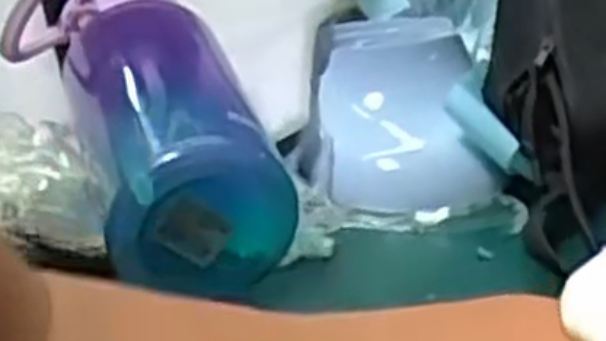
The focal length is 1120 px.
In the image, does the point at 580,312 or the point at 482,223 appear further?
the point at 482,223

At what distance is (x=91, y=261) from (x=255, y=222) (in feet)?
0.313

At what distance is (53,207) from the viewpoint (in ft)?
1.778

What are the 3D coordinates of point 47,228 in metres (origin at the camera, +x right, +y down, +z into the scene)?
(-0.122, 0.028, 0.533)

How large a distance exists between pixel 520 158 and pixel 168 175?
0.202 metres

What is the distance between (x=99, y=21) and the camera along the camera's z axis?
0.606 meters

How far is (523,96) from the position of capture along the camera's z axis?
589 mm

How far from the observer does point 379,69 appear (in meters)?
0.609

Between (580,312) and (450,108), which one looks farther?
(450,108)

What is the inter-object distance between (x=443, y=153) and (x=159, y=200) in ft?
0.634

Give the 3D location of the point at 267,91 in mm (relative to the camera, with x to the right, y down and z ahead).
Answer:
(-22, -50, 700)

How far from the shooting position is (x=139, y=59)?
0.613 meters

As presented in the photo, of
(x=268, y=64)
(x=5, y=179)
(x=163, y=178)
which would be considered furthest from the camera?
(x=268, y=64)

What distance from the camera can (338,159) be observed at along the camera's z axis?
622mm

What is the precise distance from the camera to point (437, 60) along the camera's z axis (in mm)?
623

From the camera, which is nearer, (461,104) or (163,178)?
(163,178)

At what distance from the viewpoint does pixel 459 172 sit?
1.983 feet

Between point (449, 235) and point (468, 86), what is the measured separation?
0.280 ft

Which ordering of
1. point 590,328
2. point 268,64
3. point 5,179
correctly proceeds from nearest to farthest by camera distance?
point 590,328
point 5,179
point 268,64

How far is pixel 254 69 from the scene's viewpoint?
0.685 metres

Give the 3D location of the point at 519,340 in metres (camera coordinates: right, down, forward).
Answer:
(0.051, 0.040, 0.269)

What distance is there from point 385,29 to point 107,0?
0.188 m

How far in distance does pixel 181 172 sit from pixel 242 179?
0.029m
